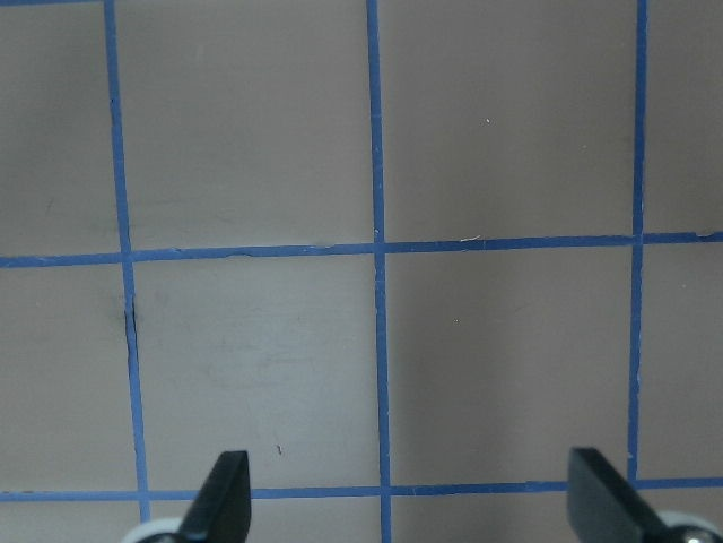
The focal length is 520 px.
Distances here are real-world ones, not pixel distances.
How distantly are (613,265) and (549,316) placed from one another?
2.99 inches

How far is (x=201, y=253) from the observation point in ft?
1.62

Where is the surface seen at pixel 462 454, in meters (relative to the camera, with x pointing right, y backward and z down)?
(0.093, -0.507, 0.178)

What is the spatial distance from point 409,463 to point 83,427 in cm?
32.2

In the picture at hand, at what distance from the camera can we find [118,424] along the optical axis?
510mm

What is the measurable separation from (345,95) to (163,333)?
28.2 cm

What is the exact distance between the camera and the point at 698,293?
48.9 centimetres

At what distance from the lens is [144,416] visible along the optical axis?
1.671 feet

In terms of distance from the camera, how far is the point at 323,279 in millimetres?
495

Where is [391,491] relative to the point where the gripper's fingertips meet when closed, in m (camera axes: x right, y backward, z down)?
(0.013, -0.352, 0.158)

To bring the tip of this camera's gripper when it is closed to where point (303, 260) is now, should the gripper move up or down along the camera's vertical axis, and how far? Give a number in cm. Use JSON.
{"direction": "up", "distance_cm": 6.8}

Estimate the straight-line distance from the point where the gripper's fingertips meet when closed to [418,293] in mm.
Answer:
338

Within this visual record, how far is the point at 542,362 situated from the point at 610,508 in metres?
0.40

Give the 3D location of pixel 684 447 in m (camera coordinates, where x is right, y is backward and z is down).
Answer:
(0.307, -0.503, 0.171)

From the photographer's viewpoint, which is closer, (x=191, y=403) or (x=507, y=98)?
(x=507, y=98)

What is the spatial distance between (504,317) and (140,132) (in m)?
0.38

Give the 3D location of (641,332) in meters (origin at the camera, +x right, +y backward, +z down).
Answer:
(0.260, -0.494, 0.058)

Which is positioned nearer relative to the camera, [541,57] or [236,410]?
[541,57]

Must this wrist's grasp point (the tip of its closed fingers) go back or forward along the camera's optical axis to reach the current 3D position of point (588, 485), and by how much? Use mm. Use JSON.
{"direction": "back", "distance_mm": 28}

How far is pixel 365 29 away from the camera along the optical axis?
47.2 cm

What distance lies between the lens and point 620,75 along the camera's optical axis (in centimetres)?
47.2

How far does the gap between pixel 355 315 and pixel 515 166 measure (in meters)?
0.20

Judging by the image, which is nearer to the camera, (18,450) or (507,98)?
(507,98)

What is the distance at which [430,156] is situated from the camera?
1.582 feet

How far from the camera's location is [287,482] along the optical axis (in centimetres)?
51.3
